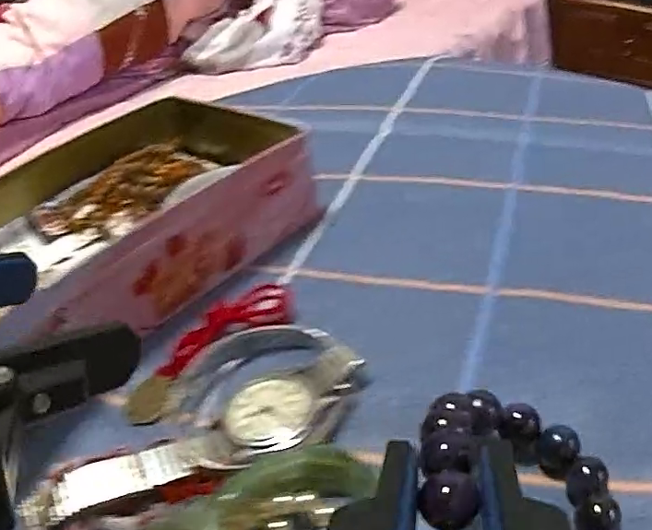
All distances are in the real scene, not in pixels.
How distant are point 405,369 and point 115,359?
0.347 feet

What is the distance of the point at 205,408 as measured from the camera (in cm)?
20.5

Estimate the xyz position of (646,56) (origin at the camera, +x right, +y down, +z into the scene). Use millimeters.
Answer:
(924, -655, 1417)

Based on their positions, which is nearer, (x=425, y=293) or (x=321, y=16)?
(x=425, y=293)

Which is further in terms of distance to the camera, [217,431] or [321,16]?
[321,16]

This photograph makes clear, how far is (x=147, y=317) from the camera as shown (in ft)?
0.778

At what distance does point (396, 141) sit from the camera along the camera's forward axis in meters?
0.354

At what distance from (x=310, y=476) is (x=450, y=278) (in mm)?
121

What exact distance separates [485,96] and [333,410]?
0.290m

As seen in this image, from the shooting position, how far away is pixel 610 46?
147.5 cm

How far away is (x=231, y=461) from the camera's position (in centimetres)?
17.9

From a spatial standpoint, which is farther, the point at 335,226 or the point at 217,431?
the point at 335,226

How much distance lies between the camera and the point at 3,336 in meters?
0.186

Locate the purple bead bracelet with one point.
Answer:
(533, 452)

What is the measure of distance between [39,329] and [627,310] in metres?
0.234

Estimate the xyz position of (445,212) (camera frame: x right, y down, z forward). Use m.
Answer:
(0.061, -0.027, 0.284)

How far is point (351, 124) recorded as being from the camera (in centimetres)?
38.1

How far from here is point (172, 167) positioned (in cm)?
31.6
